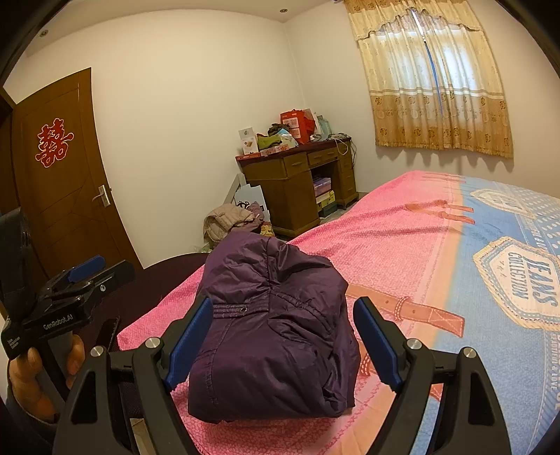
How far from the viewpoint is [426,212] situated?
1.668ft

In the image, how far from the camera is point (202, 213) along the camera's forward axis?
1603mm

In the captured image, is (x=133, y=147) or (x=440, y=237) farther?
(x=133, y=147)

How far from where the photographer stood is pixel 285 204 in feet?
5.082

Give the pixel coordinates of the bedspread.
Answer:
(403,238)

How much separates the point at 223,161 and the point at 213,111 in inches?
17.51

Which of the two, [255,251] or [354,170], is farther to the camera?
[354,170]

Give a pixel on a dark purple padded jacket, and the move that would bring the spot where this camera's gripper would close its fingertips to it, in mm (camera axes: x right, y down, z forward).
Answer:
(273, 332), offset (-10, 60, 88)

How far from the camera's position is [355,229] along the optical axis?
485 millimetres

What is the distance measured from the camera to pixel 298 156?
1.496m

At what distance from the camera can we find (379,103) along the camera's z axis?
4.915 ft

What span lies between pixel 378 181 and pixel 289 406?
7.085ft

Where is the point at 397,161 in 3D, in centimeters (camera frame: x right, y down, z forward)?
(108.5, -76.1, 170.5)

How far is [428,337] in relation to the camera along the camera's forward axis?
0.689 feet

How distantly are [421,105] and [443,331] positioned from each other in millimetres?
1908

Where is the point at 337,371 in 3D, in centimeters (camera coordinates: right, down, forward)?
(6.1, 14.1, 19.9)

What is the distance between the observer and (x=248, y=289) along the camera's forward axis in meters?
0.274

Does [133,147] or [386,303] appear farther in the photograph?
[133,147]

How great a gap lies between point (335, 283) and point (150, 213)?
4.847 ft

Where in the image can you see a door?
(65, 196)
